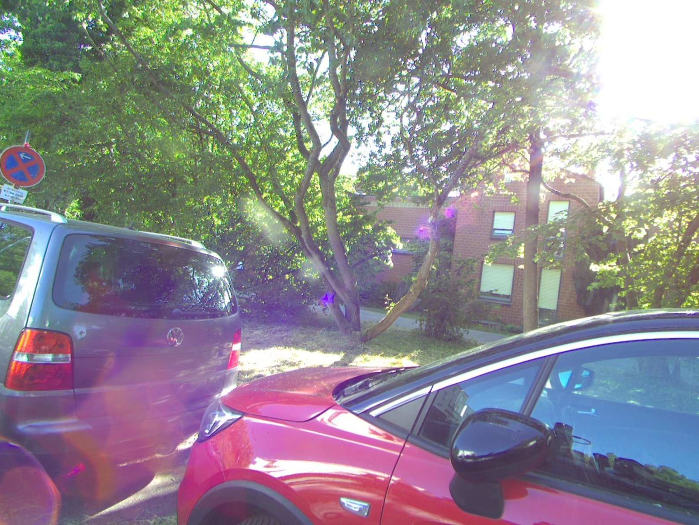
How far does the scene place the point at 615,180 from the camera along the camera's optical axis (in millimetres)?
3752

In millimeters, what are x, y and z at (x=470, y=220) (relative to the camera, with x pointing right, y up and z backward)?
(5590, 1864, -19806)

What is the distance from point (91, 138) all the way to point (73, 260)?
19.4 feet

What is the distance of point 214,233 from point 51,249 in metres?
6.31

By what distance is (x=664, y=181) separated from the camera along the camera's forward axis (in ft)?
14.2

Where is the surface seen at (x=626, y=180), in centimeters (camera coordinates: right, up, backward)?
(242, 68, -372)

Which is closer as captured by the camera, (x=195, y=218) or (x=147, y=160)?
(x=195, y=218)

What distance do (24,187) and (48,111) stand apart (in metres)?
1.71

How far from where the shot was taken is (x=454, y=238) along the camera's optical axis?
21.2 m

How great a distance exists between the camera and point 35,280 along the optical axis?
229 cm

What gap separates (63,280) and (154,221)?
249 inches

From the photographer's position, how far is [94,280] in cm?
248

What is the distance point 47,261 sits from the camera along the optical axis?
7.85ft

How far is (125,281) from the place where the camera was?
8.97ft

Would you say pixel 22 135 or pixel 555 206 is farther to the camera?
pixel 555 206

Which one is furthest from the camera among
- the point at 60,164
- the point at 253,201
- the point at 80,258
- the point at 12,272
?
the point at 253,201

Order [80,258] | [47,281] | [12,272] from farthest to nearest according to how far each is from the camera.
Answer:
[12,272], [80,258], [47,281]

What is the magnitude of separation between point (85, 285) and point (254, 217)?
26.6ft

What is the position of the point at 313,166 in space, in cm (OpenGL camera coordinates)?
(-65, 167, -784)

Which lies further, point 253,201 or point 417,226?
point 417,226

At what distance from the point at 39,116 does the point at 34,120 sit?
0.78ft

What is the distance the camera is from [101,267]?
2574 mm

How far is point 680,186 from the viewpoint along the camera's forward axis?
4240 mm
